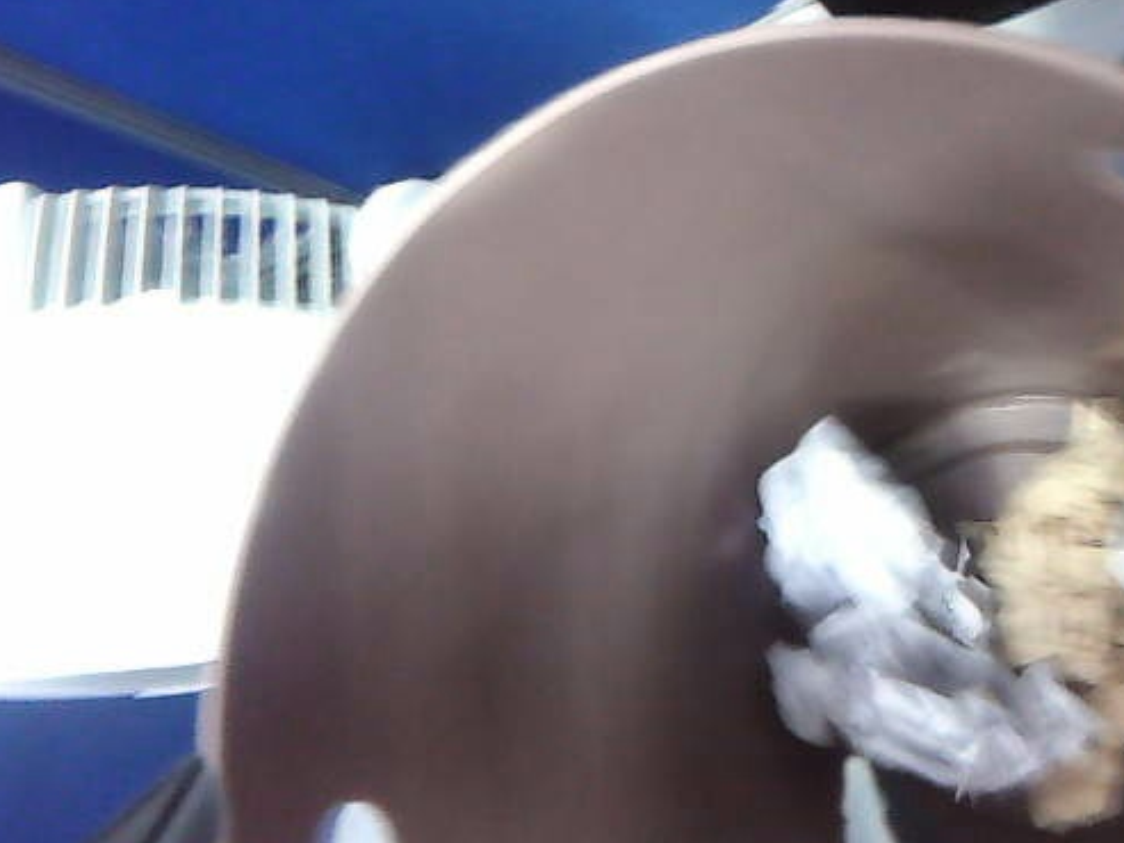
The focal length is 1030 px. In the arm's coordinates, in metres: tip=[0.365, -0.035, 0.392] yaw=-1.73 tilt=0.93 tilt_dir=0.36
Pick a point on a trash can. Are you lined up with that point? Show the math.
Trash can: pixel (564, 465)
Going straight down, the gripper lands at: (1101, 686)
Offset right in the picture ≈ -0.095 m
Offset up in the picture ≈ 0.053 m
Picture right, in the arm's axes = (cos(yaw), sin(yaw)) = (cos(-1.73), sin(-1.73)) = (-0.159, -0.987)
Picture up, in the arm's axes = (-sin(yaw), cos(yaw)) = (0.987, -0.159)
Move = offset right · picture right + offset up · picture up = -0.095 · (-0.159, -0.987) + 0.053 · (0.987, -0.159) = (0.067, 0.085) m
Target = tip + move = (0.365, -0.035) + (0.067, 0.085) = (0.432, 0.050) m
Distance to move = √(0.067² + 0.085²) = 0.108 m
Lined up (within 0.02 m)? 0.108 ≥ 0.02, so no
